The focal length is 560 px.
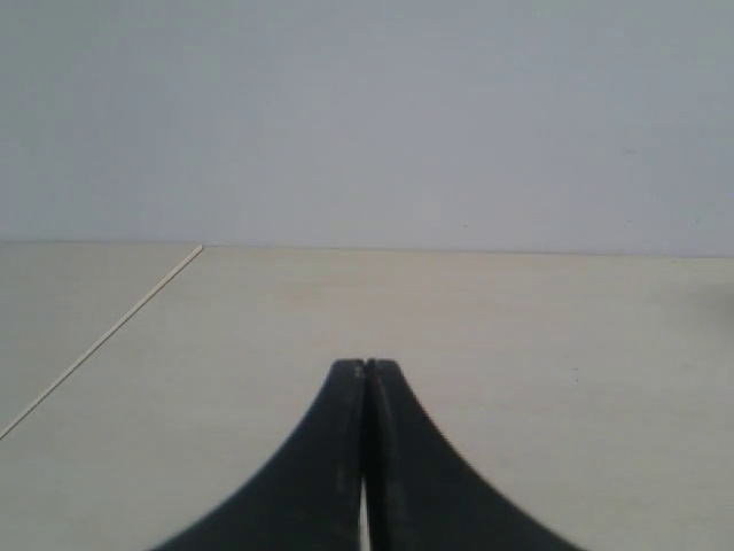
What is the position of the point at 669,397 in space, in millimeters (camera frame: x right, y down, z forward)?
(230, 112, 431)

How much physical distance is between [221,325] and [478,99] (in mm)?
355

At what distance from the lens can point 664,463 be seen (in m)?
0.375

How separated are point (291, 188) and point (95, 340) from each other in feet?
0.896

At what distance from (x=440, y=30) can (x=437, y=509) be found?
57.3 cm

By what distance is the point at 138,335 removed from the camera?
0.553 m

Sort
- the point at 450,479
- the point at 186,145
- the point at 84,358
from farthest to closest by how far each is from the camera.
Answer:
the point at 186,145 > the point at 84,358 > the point at 450,479

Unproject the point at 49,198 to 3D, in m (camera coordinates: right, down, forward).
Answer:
(-0.419, -0.069, 0.758)

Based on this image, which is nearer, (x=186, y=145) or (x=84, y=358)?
(x=84, y=358)

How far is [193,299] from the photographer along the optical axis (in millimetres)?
616

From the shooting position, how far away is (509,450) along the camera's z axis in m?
0.392

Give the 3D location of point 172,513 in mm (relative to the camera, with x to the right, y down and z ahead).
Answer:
(-120, 165, 357)

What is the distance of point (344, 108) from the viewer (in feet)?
2.071

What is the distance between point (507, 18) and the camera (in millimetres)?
561

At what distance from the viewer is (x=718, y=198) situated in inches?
23.88

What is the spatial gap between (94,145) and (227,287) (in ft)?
0.854

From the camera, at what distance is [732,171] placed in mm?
592

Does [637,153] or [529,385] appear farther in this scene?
[637,153]

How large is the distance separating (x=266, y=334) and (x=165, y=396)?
0.111 metres

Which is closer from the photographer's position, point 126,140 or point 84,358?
point 84,358

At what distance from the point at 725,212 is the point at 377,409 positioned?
0.649 meters

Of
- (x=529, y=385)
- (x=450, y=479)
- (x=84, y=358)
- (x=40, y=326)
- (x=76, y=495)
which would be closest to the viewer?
(x=450, y=479)

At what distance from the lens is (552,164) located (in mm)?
620
